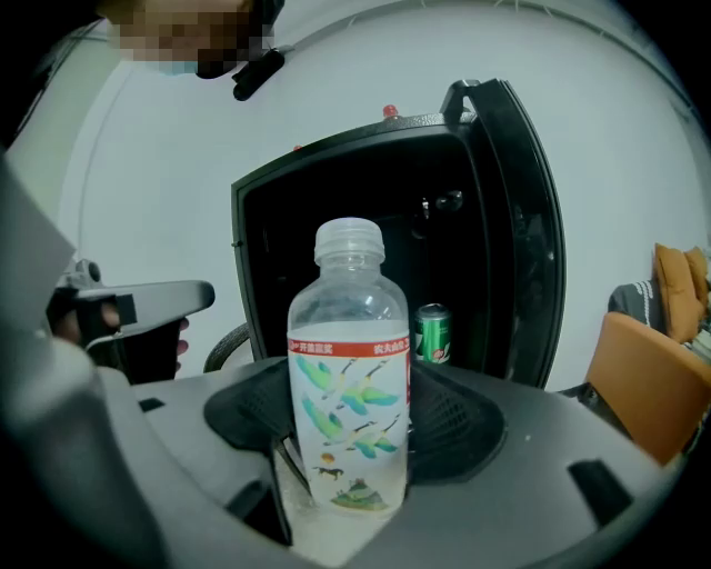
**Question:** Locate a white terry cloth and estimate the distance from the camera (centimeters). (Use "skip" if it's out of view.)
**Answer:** skip

**Question:** Can you tell how far the surface at (431,150) is from the camera? (in centimeters) Round it.
**Answer:** roughly 16 centimeters

**Question:** How far does the green can lie from the point of view of this shot? (in centimeters) Round it. (Use "skip" if it's out of view.)
**Answer:** roughly 25 centimeters

